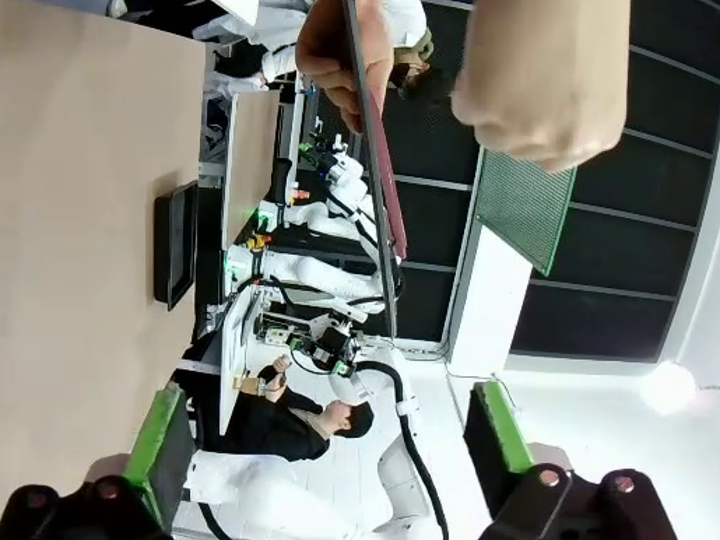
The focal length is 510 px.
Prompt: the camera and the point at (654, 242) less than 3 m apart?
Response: No.

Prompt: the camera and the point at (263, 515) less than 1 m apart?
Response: Yes.

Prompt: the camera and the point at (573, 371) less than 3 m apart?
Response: No.

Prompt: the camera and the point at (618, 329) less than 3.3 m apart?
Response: No.

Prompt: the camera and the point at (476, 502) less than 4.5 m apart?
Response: Yes.

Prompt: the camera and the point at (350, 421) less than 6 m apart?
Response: Yes.

